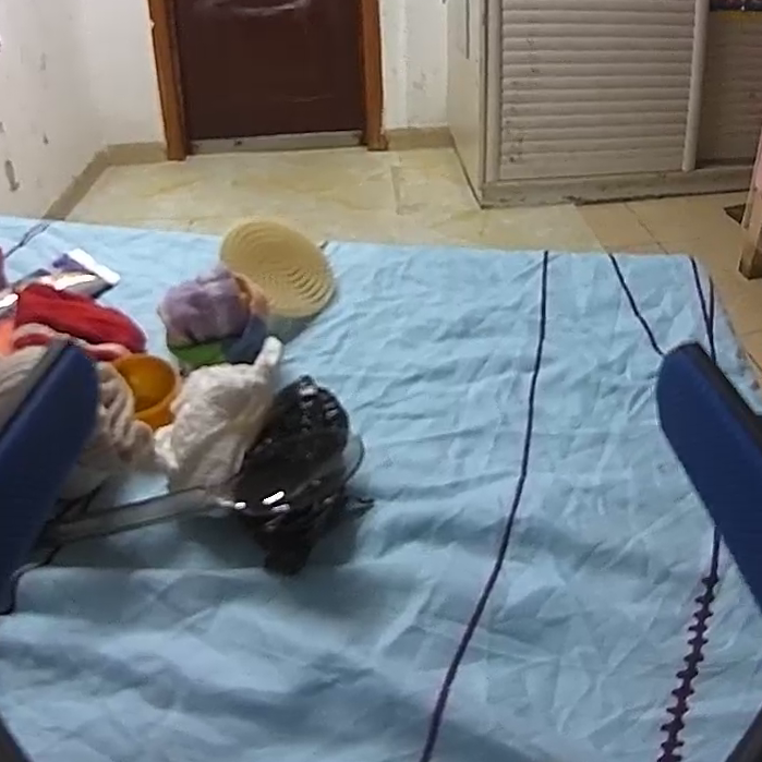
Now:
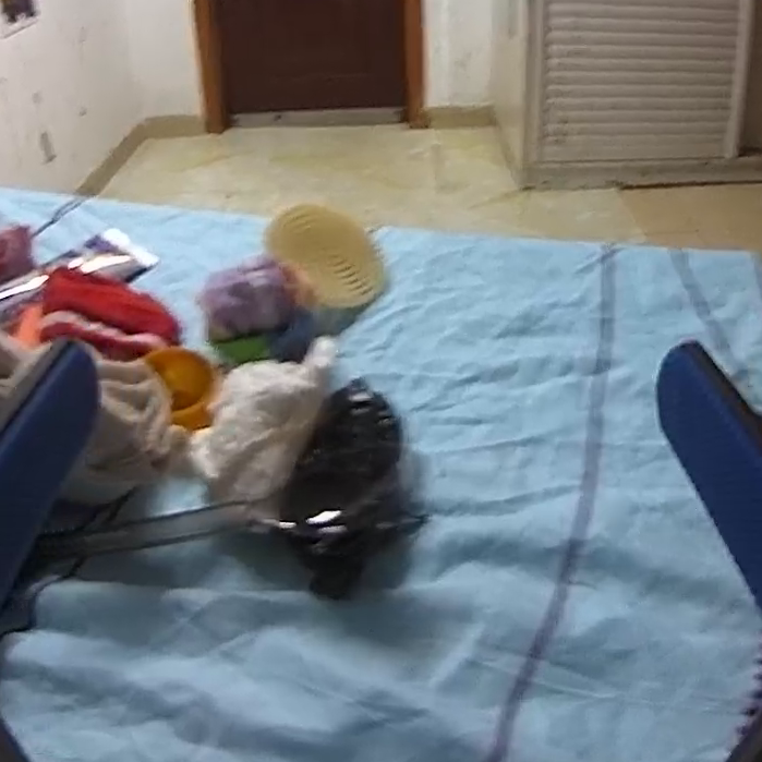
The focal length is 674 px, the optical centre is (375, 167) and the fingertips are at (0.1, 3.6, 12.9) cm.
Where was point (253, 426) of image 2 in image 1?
[209, 419]
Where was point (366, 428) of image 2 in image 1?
[314, 419]
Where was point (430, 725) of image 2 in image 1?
[376, 684]
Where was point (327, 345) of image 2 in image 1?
[275, 344]
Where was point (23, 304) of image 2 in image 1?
out of view
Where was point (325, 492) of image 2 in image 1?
[275, 475]
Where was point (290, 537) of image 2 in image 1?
[245, 518]
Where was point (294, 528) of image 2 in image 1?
[248, 508]
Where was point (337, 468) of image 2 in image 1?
[286, 454]
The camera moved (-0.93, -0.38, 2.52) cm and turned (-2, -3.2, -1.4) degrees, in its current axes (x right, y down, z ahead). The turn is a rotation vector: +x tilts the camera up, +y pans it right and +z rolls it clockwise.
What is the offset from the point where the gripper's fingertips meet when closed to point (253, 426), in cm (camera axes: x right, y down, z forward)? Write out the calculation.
In image 1: (209, 419)
Lens distortion: too large to triangulate
Estimated depth ≈ 21.4 cm
Right of the camera ≈ -4.1 cm
Down from the camera ≈ 8.8 cm
From the fingertips = (right, down, depth) - fingertips = (-4.1, 8.8, 21.4) - (0.1, 3.6, 12.9) = (-4.2, 5.2, 8.5) cm
Would the fingertips close on that exact spot? no
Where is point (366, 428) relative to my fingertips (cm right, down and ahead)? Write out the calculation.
In image 1: (314, 419)
Lens distortion: small
Corrected for the turn = (314, 419) rotated by (2, 3.2, 1.4) degrees = (347, 391)
Shift in y = 391 - 428 = -37 px
Pixels from centre = 391 - 167 = 224 px
Depth = (focal length * move down - pixels from centre * move ahead) / shift = (674 * (-0.38) - 224 * 2.52) / (-37) = (-256.12 - 564.48) / (-37) = -820.6 / (-37) = 22.2 cm
Right of the camera ≈ -0.3 cm
Down from the camera ≈ 9.1 cm
From the fingertips = (right, down, depth) - fingertips = (-0.3, 9.1, 22.2) - (0.1, 3.6, 12.9) = (-0.4, 5.5, 9.3) cm
Would the fingertips close on that exact spot? no
